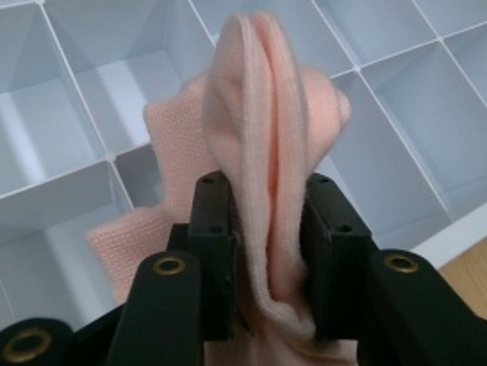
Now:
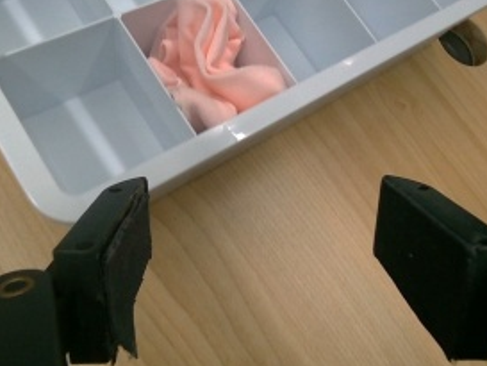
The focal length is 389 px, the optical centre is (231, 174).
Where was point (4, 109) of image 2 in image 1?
out of view
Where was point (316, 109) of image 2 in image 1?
hidden
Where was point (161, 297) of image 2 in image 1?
out of view
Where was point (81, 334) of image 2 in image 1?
on the gripper
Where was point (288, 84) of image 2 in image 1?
hidden
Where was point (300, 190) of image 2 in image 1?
hidden
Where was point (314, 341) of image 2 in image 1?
out of view
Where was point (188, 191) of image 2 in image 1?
hidden
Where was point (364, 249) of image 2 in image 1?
out of view
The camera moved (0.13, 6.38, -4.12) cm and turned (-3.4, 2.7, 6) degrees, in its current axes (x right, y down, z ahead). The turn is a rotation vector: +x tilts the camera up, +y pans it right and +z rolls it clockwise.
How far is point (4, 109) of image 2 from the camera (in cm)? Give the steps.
Same point in image 1: out of view, so can't triangulate
Estimated depth ≈ 12.5 cm
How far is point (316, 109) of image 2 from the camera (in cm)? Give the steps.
Same point in image 1: hidden, so can't triangulate
Estimated depth ≈ 25.5 cm
